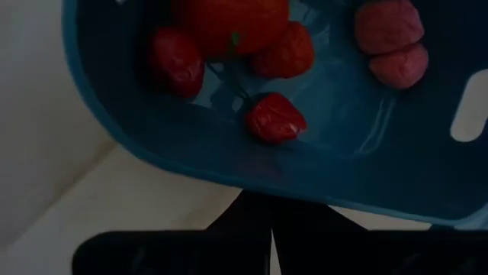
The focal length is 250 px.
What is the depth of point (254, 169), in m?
0.079
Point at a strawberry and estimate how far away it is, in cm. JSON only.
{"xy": [284, 61], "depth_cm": 10.7}
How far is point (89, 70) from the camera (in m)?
0.054
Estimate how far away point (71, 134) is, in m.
0.101
